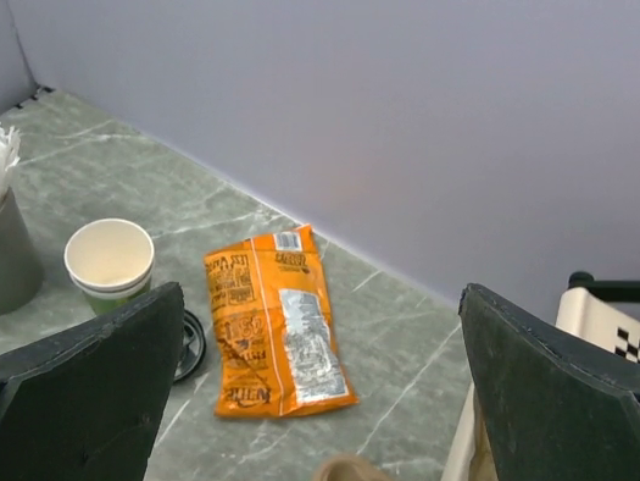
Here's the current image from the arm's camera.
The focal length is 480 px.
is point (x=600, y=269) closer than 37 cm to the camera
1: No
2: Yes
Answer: 1
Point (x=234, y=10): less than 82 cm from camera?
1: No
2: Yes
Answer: 2
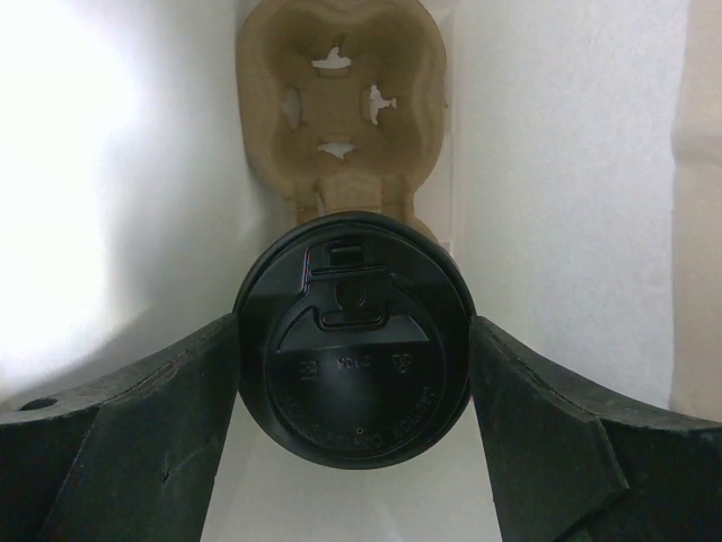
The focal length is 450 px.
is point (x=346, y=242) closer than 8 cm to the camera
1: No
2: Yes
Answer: 1
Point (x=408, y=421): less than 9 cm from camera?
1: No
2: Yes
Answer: 1
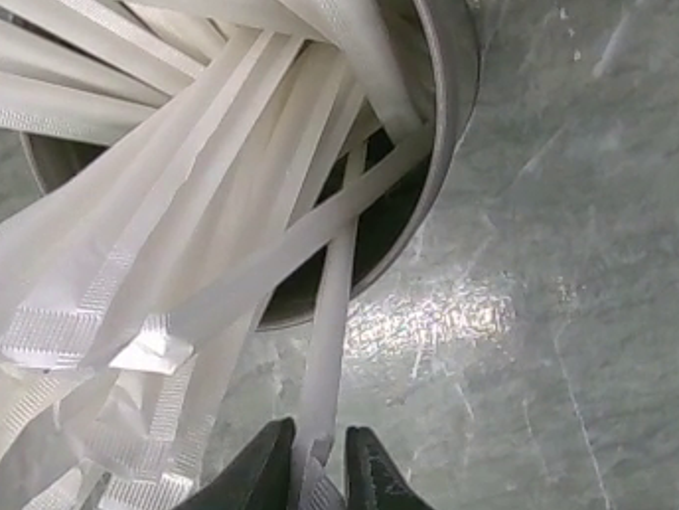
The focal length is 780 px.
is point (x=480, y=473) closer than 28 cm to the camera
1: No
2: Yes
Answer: 1
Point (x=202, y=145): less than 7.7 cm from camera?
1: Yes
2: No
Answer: 2
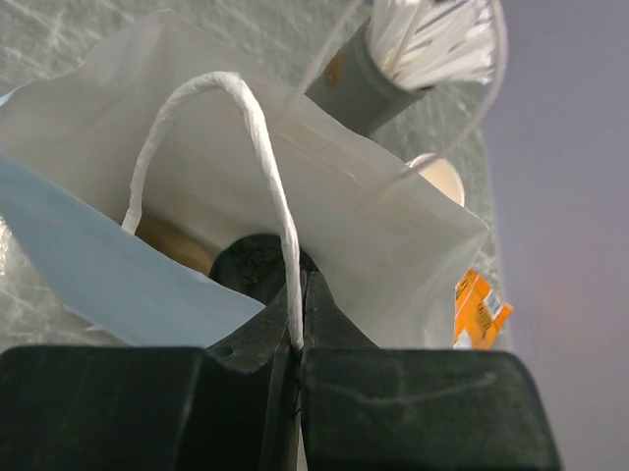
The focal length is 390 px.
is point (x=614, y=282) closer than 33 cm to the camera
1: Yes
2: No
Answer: 2
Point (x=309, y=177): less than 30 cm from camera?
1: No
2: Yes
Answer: 2
